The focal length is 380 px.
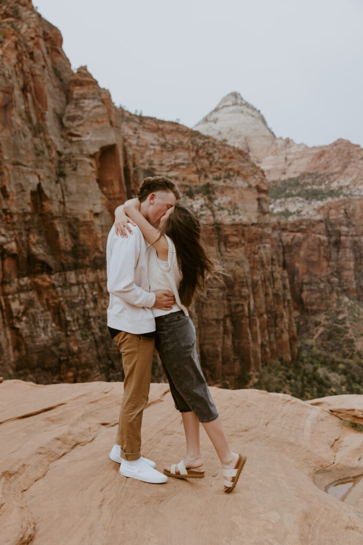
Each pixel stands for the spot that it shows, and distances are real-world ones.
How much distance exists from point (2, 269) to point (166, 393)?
10.1 metres

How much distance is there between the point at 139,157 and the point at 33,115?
1658 cm

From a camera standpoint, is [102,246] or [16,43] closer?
[16,43]

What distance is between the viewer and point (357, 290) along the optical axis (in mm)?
48969

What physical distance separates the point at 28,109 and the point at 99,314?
29.0 ft

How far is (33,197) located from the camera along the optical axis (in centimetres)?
1494

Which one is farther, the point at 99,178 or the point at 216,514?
the point at 99,178

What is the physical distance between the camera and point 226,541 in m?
2.31

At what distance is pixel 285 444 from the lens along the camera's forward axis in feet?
13.5

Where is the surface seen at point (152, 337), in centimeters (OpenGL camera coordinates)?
(-23, -50, -296)

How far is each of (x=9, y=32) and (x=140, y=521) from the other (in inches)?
679

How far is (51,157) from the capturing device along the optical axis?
16.3 meters

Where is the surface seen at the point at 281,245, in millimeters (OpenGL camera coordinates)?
(12501, 3340, -47625)

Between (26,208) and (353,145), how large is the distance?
2803 inches

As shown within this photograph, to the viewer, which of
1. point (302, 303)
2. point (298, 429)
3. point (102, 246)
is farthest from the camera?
point (302, 303)

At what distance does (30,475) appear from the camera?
3.02 metres

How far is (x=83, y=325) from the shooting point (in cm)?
1634

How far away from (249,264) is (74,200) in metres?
17.7

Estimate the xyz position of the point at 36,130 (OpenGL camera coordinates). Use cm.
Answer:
(-587, 573, -1548)

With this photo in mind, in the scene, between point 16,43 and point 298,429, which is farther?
point 16,43

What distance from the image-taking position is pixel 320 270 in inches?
1833

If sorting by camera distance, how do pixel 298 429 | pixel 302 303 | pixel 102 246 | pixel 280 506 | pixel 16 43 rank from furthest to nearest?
pixel 302 303 → pixel 102 246 → pixel 16 43 → pixel 298 429 → pixel 280 506

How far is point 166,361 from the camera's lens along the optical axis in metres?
2.97
